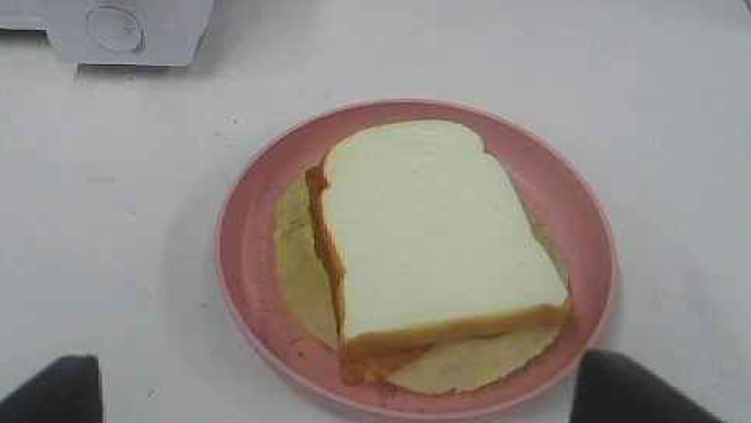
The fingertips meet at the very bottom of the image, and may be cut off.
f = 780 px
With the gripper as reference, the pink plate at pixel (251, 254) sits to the left.
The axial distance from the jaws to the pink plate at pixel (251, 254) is 29 cm.
